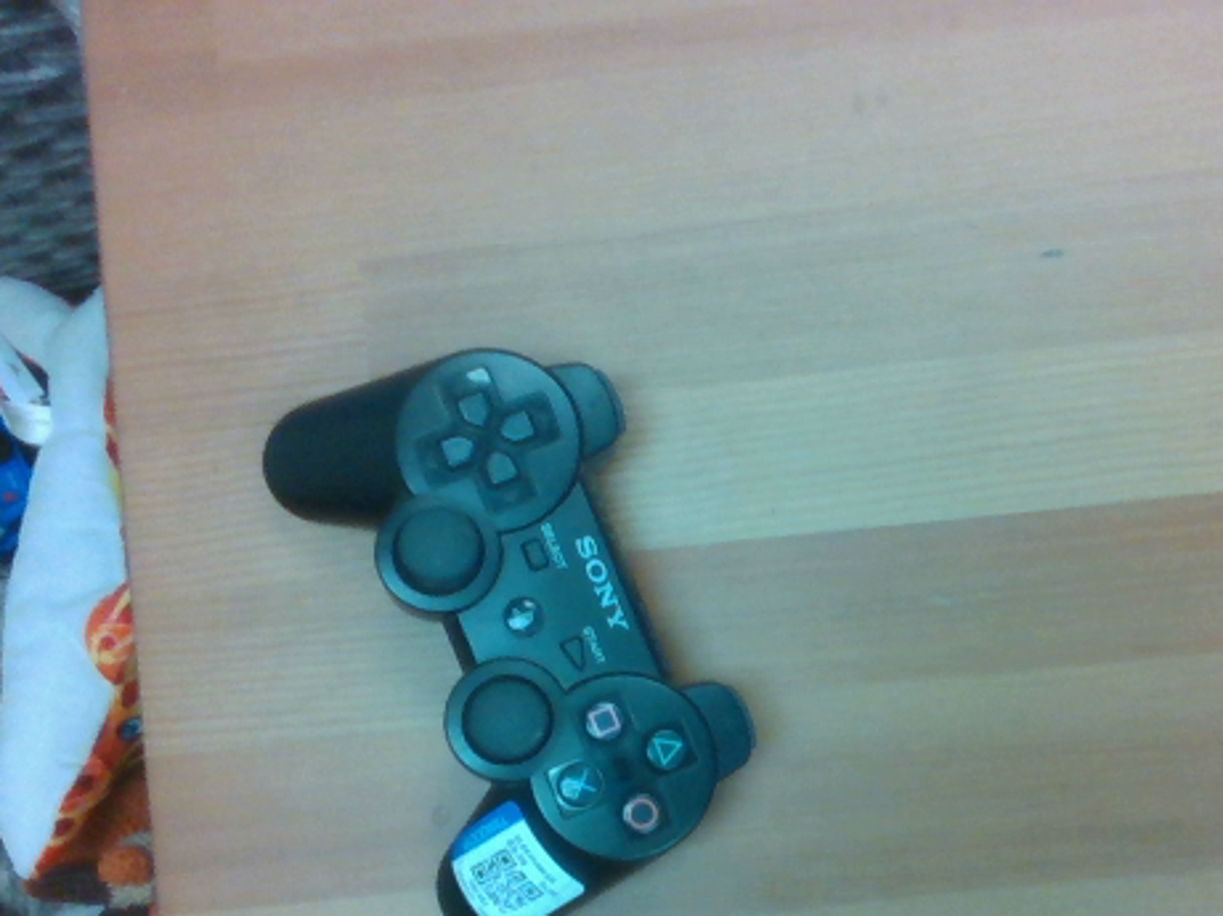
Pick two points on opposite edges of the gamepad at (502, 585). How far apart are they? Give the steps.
Actual span ≈ 13.8 cm
Edges: (413, 369), (623, 877)
Span in the image = sqrt((623 - 413)^2 + (877 - 369)^2) = 550 px
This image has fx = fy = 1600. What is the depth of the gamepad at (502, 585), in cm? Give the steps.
Distance = focal length * actual span / span in the image = 1600 * 13.8 / 550 = 40.1 cm
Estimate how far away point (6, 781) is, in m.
0.766
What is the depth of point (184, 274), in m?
0.448
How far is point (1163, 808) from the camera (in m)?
0.435
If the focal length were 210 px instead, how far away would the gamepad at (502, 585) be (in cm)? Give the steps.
Distance = focal length * actual span / span in the image = 210 * 13.8 / 550 = 5.3 cm
